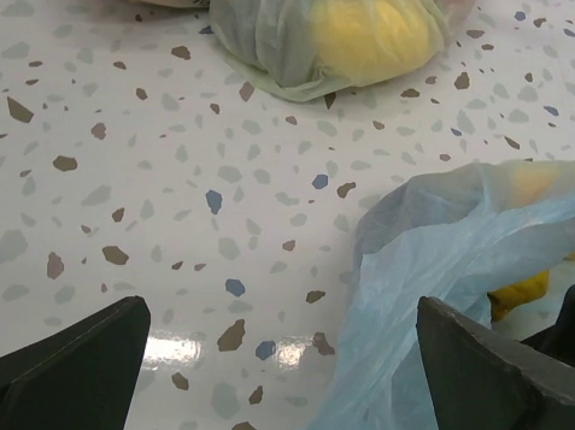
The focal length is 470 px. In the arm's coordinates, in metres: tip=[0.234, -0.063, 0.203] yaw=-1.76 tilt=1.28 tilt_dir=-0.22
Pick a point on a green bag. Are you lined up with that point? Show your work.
Green bag: pixel (335, 9)
Spot straight below the gripper: (264, 385)
Error right in the picture ≈ 0.041 m
Error up in the picture ≈ 0.254 m
Picture right, in the arm's axes = (cos(yaw), sin(yaw)) = (cos(-1.76), sin(-1.76)) = (-0.188, -0.982)
Picture up, in the arm's axes = (-sin(yaw), cos(yaw)) = (0.982, -0.188)
Move = error right × picture right + error up × picture up = 0.041 × (-0.188, -0.982) + 0.254 × (0.982, -0.188) = (0.242, -0.088) m
Target = tip + move = (0.234, -0.063) + (0.242, -0.088) = (0.476, -0.151) m
Distance to move = √(0.242² + (-0.088)²) = 0.258 m
Lined up (within 0.02 m)? 0.258 ≥ 0.02, so no
